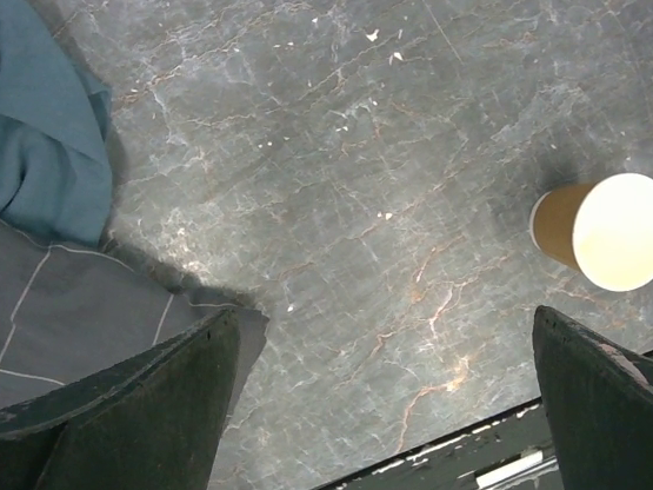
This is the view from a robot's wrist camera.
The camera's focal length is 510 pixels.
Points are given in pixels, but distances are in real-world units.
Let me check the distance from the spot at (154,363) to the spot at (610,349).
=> 0.09m
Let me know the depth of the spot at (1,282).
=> 0.34m
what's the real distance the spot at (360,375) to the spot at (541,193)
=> 0.23m
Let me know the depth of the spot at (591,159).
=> 0.44m
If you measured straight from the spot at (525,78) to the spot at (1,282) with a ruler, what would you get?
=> 0.42m
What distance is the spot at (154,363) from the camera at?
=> 0.10m
